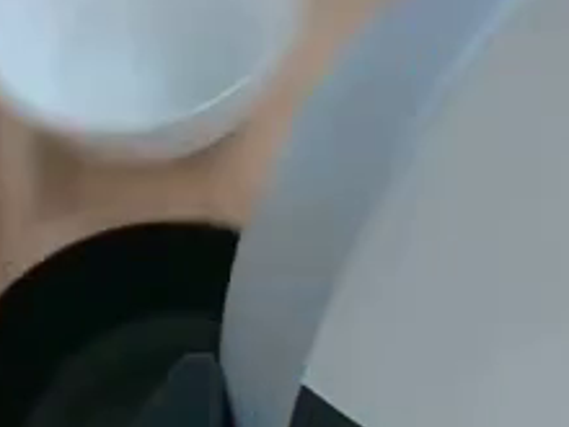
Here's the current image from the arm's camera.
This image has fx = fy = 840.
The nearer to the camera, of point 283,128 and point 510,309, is point 510,309.
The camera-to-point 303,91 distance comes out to 43.9 centimetres.
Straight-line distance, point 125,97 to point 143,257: 16.9 centimetres.
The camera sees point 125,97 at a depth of 43.9 centimetres.
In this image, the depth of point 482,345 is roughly 13.3 centimetres.
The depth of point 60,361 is 29.9 centimetres.
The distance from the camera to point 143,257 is 29.2 centimetres.
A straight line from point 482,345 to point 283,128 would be 30.5 centimetres long.
